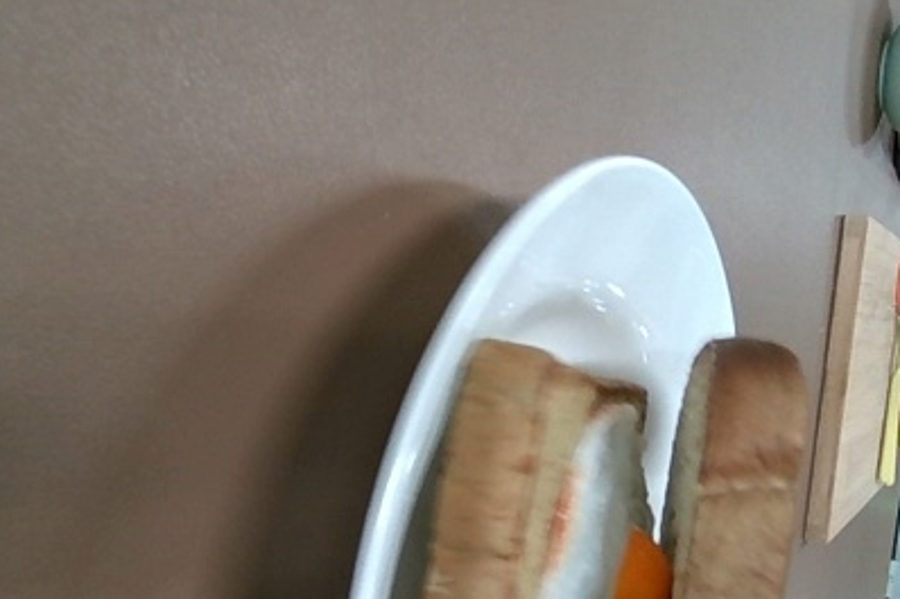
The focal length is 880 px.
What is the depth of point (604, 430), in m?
0.188
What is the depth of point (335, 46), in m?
0.160
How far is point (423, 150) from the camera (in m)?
0.187
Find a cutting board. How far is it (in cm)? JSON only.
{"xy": [869, 252], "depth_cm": 61.8}
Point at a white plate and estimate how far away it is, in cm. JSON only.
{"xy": [604, 274], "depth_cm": 22.0}
